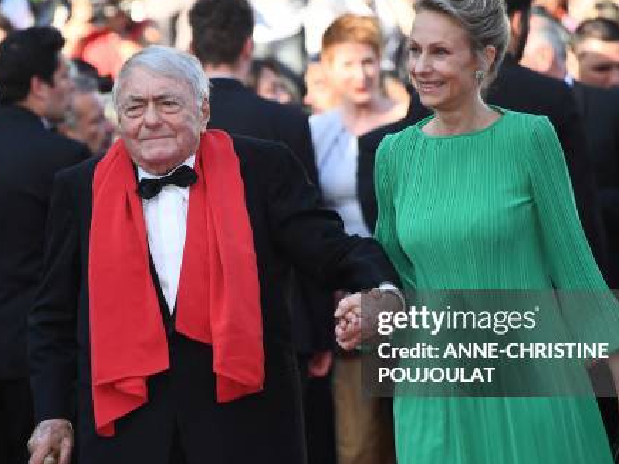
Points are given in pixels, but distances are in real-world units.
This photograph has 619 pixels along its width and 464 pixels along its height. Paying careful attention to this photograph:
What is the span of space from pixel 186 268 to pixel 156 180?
325 millimetres

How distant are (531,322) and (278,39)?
18.2 meters

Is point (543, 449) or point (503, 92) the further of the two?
point (503, 92)

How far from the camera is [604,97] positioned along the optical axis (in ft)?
62.0

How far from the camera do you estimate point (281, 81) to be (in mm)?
25754

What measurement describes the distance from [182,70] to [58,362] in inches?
43.5

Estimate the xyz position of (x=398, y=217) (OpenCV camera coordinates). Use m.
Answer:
(0.30, -0.05, 11.83)

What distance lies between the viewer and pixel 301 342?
17154mm

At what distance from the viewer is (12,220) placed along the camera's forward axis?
1627cm

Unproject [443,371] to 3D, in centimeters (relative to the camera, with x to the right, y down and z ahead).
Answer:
(44, 46, 1158)

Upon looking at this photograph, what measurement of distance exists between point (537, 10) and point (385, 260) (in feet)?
25.8

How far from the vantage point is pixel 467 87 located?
11.7 meters

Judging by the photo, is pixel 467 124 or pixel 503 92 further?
pixel 503 92

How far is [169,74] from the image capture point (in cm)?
1135

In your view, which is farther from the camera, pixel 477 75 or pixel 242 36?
pixel 242 36

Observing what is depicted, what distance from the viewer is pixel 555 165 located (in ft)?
37.5

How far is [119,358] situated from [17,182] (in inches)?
203

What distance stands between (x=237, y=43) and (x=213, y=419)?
221 inches

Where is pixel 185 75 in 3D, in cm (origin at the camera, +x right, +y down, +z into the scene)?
(-40, -51, 1141)

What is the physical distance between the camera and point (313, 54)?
94.0ft

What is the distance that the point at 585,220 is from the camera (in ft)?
46.4
